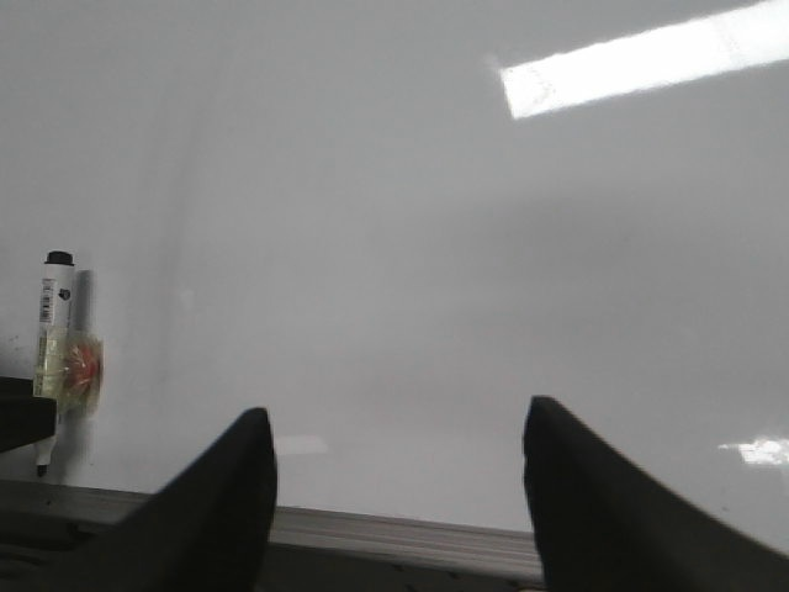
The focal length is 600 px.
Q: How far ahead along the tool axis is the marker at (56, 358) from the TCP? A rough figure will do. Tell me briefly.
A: Estimated 16 centimetres.
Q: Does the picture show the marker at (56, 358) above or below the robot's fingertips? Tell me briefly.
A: In the picture, the marker at (56, 358) is above the robot's fingertips.
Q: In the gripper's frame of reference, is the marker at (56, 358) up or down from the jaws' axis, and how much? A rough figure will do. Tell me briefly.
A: It's 6 centimetres down in the gripper's frame.
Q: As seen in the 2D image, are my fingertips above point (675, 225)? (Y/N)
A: N.
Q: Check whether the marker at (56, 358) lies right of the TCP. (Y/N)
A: N
